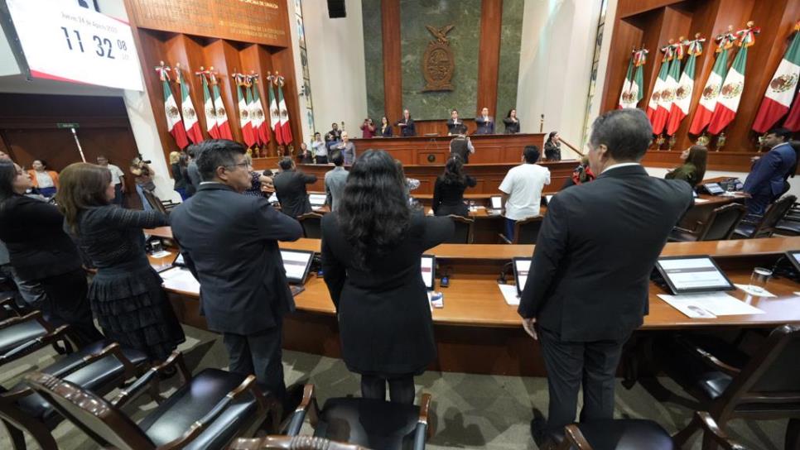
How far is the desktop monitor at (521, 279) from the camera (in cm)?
183.6
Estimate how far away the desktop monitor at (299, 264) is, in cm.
212.3
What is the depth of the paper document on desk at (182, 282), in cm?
215.8
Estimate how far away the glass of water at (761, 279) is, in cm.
185.4
